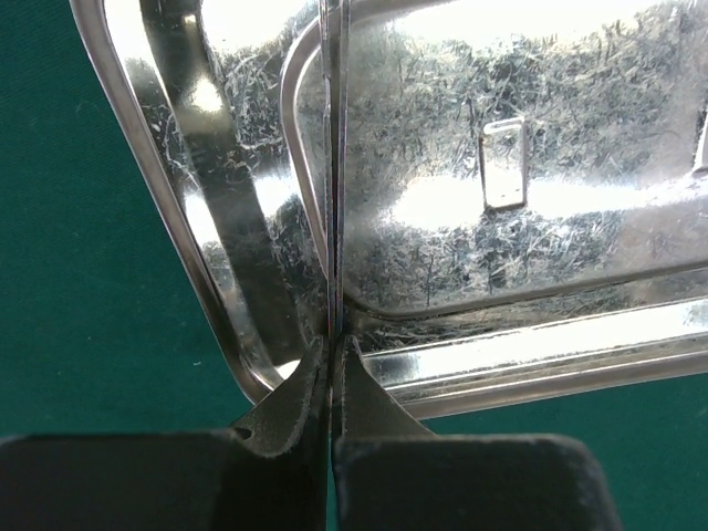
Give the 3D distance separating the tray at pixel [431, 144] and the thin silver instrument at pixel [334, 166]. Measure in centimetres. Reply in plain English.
roughly 2.7 cm

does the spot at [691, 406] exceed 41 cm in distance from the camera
No

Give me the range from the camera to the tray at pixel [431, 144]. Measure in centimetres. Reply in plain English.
Depth: 11.6 cm.

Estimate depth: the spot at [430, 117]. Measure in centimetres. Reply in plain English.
Somewhere near 11.2 cm.

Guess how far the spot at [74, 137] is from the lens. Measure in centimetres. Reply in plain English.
It's about 11.2 cm away.

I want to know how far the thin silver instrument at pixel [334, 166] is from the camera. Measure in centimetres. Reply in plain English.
That's 11.8 cm.

